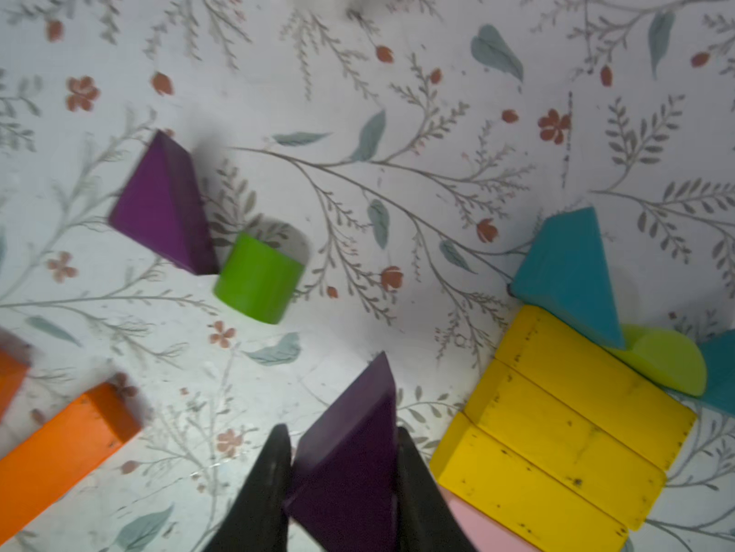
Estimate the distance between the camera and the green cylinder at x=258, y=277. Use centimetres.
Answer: ~13.3 cm
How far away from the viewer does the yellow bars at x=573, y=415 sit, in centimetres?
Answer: ~15.3 cm
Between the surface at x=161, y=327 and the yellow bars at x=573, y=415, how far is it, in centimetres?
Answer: ~20.0 cm
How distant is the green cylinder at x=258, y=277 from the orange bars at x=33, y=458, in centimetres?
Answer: ~12.6 cm
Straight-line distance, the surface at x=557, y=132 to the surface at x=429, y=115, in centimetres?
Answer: ~6.7 cm
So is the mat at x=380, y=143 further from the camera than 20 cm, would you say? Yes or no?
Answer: no
